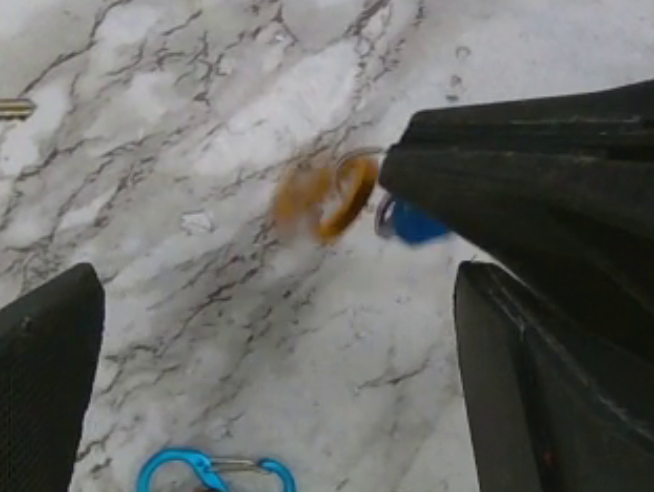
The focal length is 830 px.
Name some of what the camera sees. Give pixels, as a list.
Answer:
- blurred orange keyring clip (322, 192)

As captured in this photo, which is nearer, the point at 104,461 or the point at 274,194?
the point at 104,461

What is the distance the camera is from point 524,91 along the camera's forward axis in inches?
12.60

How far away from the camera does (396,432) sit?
293 mm

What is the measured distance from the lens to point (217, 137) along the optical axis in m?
0.28

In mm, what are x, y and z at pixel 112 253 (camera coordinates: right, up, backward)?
(-70, -2, -269)

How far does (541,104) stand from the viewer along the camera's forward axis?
0.461ft

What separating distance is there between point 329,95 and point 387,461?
0.13 m

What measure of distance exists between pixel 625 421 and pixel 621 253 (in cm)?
5.9

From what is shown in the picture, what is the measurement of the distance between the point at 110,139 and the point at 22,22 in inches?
1.91

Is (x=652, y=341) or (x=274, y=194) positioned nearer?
(x=652, y=341)

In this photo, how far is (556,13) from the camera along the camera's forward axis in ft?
1.07

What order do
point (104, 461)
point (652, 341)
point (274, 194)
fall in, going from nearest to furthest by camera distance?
point (652, 341)
point (104, 461)
point (274, 194)

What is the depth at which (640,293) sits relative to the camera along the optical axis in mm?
135

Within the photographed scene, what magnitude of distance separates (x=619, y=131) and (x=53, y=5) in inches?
8.16

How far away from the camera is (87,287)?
0.14 meters

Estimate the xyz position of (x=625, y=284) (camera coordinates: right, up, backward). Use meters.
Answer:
(0.049, -0.006, -0.136)

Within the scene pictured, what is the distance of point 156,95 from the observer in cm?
27.8
